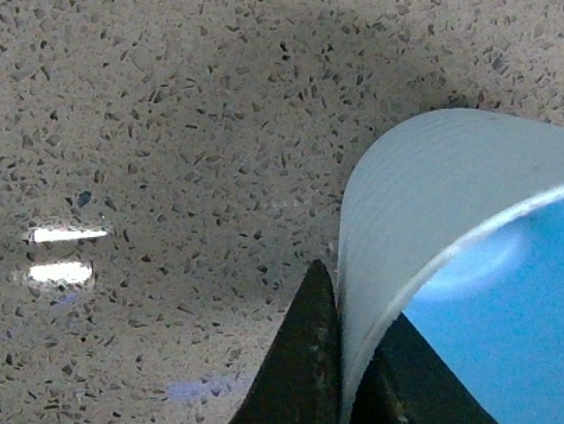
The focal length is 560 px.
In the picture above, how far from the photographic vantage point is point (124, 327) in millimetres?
146

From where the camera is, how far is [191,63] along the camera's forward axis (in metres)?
0.137

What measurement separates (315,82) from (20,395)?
0.111m

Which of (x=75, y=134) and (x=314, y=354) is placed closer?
(x=314, y=354)

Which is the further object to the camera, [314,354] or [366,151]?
[366,151]

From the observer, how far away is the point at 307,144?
0.481 ft

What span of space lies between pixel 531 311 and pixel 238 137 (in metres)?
0.088

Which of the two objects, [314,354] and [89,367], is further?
[89,367]

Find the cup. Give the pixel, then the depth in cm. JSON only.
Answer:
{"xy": [531, 261], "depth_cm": 15.1}

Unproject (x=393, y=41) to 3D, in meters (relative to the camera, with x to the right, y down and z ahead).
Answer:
(0.030, -0.045, 0.146)

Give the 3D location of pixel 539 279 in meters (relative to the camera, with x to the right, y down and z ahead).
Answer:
(0.068, 0.018, 0.147)

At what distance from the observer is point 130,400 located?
150 millimetres

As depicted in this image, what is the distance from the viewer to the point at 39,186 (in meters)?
0.135

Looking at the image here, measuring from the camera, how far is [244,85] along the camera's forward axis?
14.0 centimetres

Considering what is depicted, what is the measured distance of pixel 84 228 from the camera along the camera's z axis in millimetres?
139

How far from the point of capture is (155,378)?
0.150m

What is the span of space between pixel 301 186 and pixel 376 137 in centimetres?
2.4

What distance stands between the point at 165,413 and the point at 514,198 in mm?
119
